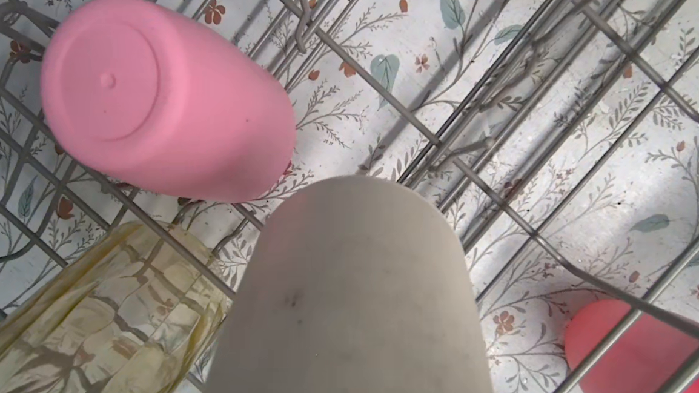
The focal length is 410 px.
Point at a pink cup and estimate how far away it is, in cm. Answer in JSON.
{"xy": [165, 111], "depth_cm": 14.1}
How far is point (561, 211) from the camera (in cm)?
27.9
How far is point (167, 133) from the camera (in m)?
0.143
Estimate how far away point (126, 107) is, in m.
0.142
